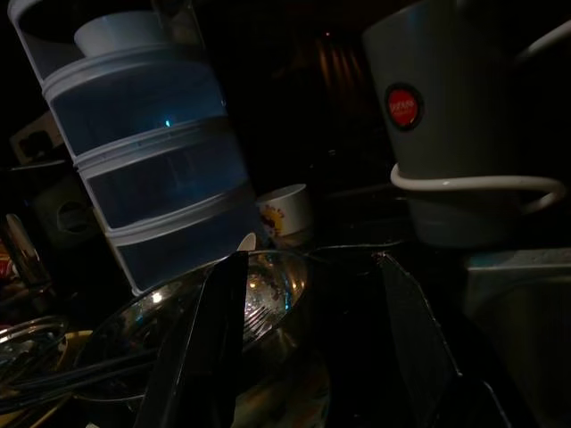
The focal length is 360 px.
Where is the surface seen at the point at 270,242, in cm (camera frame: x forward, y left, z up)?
(55.6, 2.1, -5.7)

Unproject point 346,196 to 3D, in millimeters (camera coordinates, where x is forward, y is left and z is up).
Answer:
(564, -98, 13)

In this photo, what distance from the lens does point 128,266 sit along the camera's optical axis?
0.516 metres

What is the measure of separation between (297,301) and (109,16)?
1.532 feet

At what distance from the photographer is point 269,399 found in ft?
0.719

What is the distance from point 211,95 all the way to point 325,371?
1.503 feet

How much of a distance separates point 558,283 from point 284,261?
25.0 centimetres

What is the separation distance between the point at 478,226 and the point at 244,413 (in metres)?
0.290

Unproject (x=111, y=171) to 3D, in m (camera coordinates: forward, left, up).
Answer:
(0.504, 0.243, 0.047)

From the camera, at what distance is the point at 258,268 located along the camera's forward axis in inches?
11.44

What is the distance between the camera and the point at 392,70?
35.5cm

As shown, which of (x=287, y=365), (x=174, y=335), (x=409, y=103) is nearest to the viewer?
(x=174, y=335)

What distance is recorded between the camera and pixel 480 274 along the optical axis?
14.34 inches

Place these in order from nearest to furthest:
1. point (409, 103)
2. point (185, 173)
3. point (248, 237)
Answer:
point (409, 103)
point (248, 237)
point (185, 173)

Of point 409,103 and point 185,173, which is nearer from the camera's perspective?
point 409,103

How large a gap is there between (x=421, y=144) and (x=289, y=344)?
0.249m

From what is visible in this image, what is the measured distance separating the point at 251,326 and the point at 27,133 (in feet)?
3.253

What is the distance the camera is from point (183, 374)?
6.4 centimetres

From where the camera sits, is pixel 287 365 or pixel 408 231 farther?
pixel 408 231

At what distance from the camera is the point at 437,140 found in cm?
34.8

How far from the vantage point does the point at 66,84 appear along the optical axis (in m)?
0.449

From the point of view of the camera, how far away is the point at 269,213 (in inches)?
21.30

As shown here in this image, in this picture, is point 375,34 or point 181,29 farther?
point 181,29
